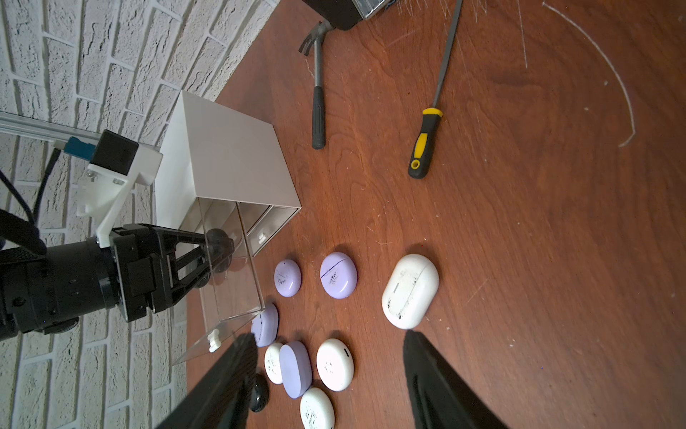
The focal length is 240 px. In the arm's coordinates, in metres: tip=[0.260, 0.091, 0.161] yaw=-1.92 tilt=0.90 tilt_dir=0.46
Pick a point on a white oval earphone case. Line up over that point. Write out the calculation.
White oval earphone case: at (409, 291)
Spot straight below the gripper: (452, 289)
Gap right in the picture ≈ -0.028 m
Gap up in the picture ≈ -0.002 m
Picture right, in the arm's axes = (cos(yaw), sin(yaw)) = (cos(-1.92), sin(-1.92)) = (-0.342, -0.940)
Picture up, in the arm's axes = (-sin(yaw), cos(yaw)) = (0.940, -0.342)
Move = gap right × picture right + gap up × picture up = -0.028 × (-0.342, -0.940) + (-0.002) × (0.940, -0.342) = (0.008, 0.027) m
Goal = tip + move = (0.260, 0.091) + (0.008, 0.027) = (0.268, 0.118) m
Distance to move = √(0.008² + 0.027²) = 0.028 m
Lined up before moving (within 0.02 m)? 0.028 ≥ 0.02, so no
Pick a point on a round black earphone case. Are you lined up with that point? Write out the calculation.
Round black earphone case: at (221, 237)
Spot straight below the gripper: (452, 289)
Gap right in the picture ≈ -0.206 m
Gap up in the picture ≈ 0.041 m
Picture right, in the arm's axes = (cos(yaw), sin(yaw)) = (cos(-1.92), sin(-1.92)) = (-0.342, -0.940)
Picture up, in the arm's axes = (-sin(yaw), cos(yaw)) = (0.940, -0.342)
Move = gap right × picture right + gap up × picture up = -0.206 × (-0.342, -0.940) + 0.041 × (0.940, -0.342) = (0.109, 0.180) m
Goal = tip + move = (0.260, 0.091) + (0.109, 0.180) = (0.369, 0.271) m
Distance to move = √(0.109² + 0.180²) = 0.210 m
Lined up (within 0.02 m)? 0.210 ≥ 0.02, so no
